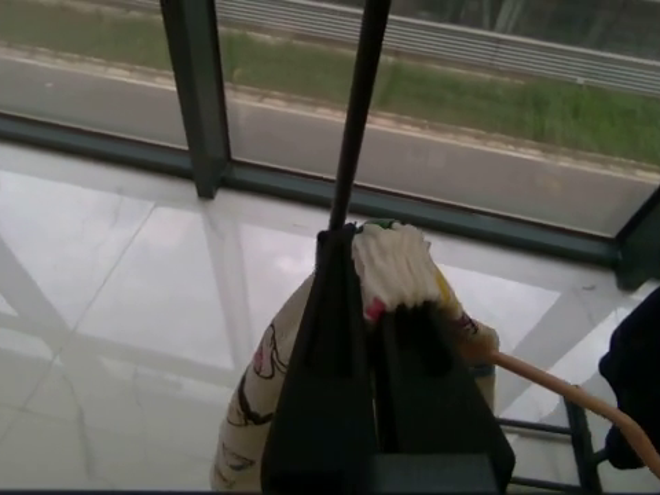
Operator: Quick one: depth of the surface at (234, 84)? Answer in a sentence.
Robot: The range from the camera to the surface at (234, 84) is 116.8 centimeters.
Operator: Please report the distance between the lens and the surface at (598, 333). Answer in a sentence.
Robot: The camera sees the surface at (598, 333) at a depth of 110.1 centimeters.
Operator: Depth reading at the surface at (409, 73)? Answer in a sentence.
Robot: The depth at the surface at (409, 73) is 107.1 centimeters.
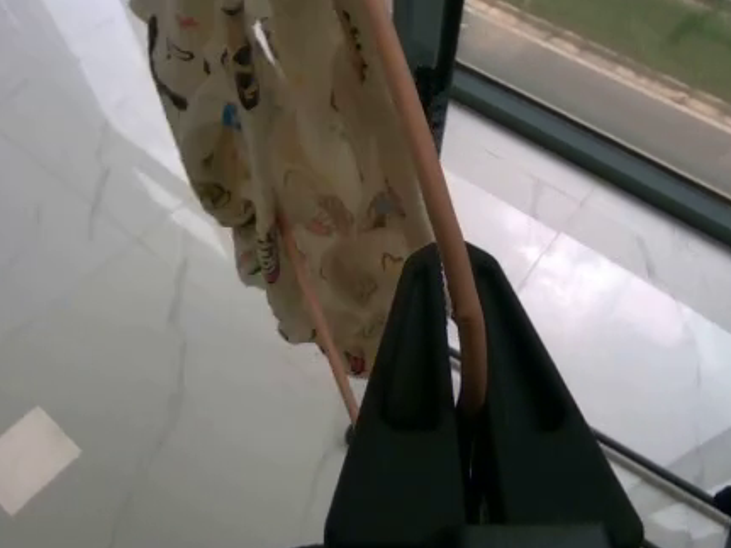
Operator: Quick one: depth of the surface at (699, 202)? Answer in a sentence.
Robot: The range from the camera to the surface at (699, 202) is 104.2 centimeters.
Operator: Please report the distance between the lens and the surface at (129, 384). Answer in a sentence.
Robot: The camera sees the surface at (129, 384) at a depth of 100.2 centimeters.
Operator: Depth reading at the surface at (178, 360)? Answer in a sentence.
Robot: The depth at the surface at (178, 360) is 101.4 centimeters.
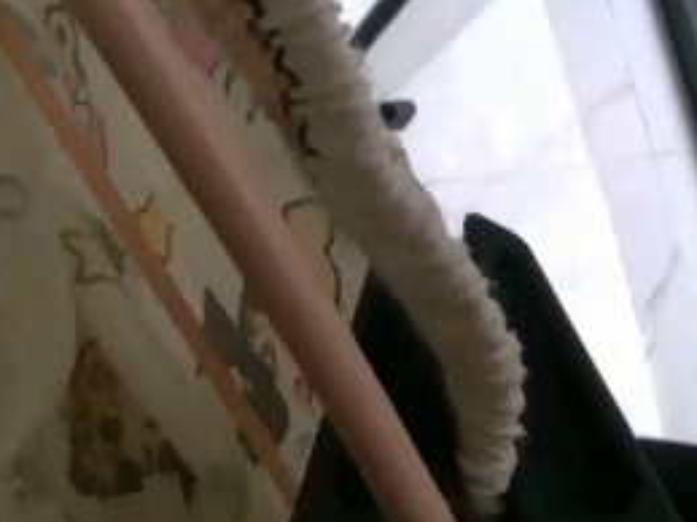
Operator: Quick one: depth of the surface at (550, 176)? Answer in a sentence.
Robot: The range from the camera to the surface at (550, 176) is 108.9 centimeters.
Operator: Please report the distance between the lens and the surface at (528, 30). Answer in a sentence.
Robot: The camera sees the surface at (528, 30) at a depth of 113.0 centimeters.
Operator: Depth reading at the surface at (399, 82)? Answer in a sentence.
Robot: The depth at the surface at (399, 82) is 106.2 centimeters.
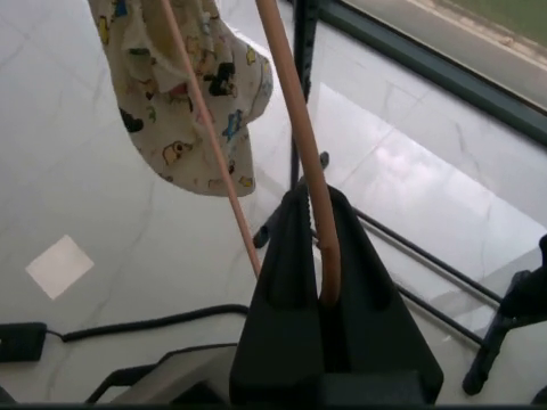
Operator: Quick one: depth of the surface at (100, 203)? Answer in a sentence.
Robot: The range from the camera to the surface at (100, 203) is 105.9 centimeters.
Operator: Please report the distance between the lens and the surface at (22, 224). Answer in a sentence.
Robot: The camera sees the surface at (22, 224) at a depth of 104.1 centimeters.
Operator: Depth reading at the surface at (43, 130)? Answer in a sentence.
Robot: The depth at the surface at (43, 130) is 116.0 centimeters.
